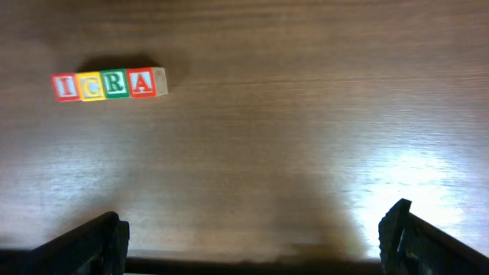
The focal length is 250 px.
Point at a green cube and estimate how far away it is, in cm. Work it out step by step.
Location: (114, 79)
Edges: (112, 69), (117, 97)
Apparent size = sqrt((117 - 112)^2 + (97 - 69)^2) = 28 px
Real size ≈ 2.9 cm
Distance = focal length * real size / apparent size = 250 * 2.9 / 28 = 25.9 cm
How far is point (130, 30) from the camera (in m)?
0.277
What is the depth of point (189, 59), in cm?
27.8
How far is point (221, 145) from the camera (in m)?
0.301
